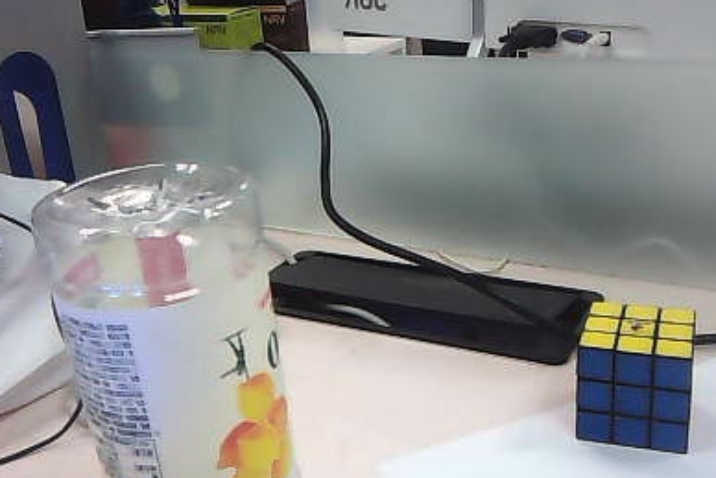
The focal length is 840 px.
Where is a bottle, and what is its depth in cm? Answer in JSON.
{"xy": [154, 253], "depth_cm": 23.3}
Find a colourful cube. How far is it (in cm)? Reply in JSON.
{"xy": [633, 401], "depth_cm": 43.6}
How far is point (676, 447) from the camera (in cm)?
43.8
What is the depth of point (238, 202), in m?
0.247
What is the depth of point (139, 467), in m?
0.258
